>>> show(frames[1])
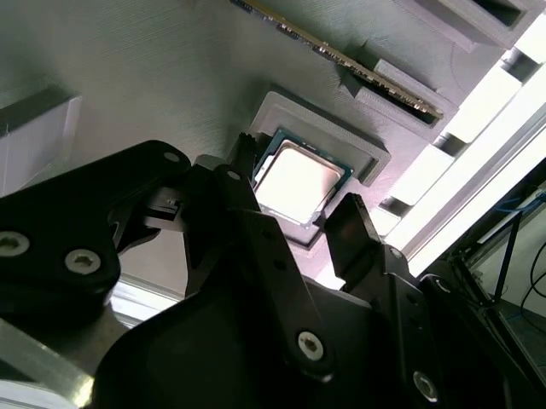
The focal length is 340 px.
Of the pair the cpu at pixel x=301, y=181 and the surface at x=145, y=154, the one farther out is the cpu at pixel x=301, y=181.
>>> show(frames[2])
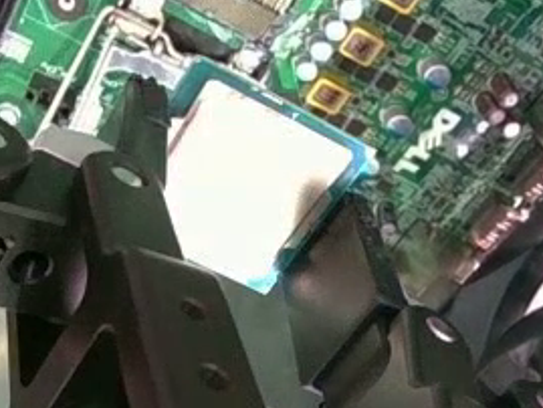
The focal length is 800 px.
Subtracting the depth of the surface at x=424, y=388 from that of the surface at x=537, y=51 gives 0.15 m.
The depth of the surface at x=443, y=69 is 0.25 m.
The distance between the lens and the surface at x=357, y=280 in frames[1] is 0.12 m.
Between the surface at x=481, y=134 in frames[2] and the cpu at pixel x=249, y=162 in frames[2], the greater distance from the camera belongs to the surface at x=481, y=134 in frames[2].
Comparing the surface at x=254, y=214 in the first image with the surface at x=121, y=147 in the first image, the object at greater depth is the surface at x=121, y=147 in the first image.
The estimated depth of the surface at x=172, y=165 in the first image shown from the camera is 0.10 m.
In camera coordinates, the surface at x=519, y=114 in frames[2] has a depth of 0.26 m.
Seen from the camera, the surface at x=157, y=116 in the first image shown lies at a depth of 0.14 m.
